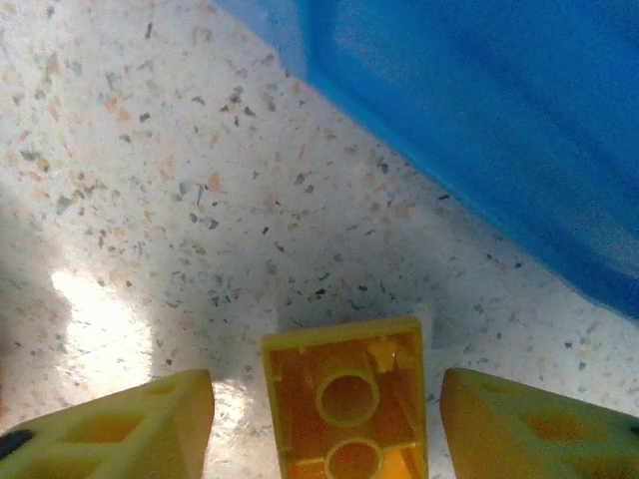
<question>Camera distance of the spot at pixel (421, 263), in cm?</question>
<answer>about 9.8 cm</answer>
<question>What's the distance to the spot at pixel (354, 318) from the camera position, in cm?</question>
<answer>about 10.0 cm</answer>
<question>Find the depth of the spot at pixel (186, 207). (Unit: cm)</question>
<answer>about 9.0 cm</answer>
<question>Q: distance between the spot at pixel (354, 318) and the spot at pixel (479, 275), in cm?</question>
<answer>about 3.4 cm</answer>
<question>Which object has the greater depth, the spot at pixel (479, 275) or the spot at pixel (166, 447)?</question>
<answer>the spot at pixel (479, 275)</answer>
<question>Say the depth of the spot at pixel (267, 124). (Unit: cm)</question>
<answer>about 8.7 cm</answer>
